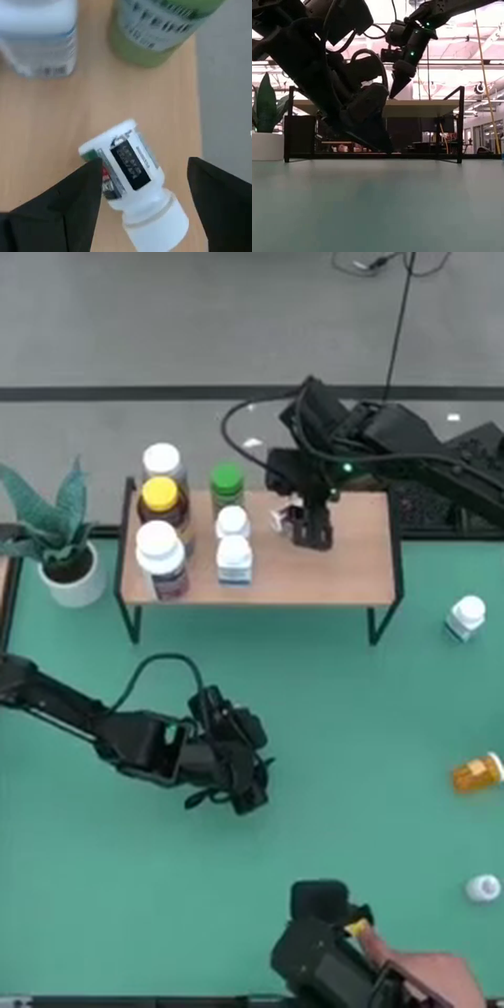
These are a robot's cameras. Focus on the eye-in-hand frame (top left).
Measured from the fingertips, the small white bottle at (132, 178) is 1.0 centimetres away.
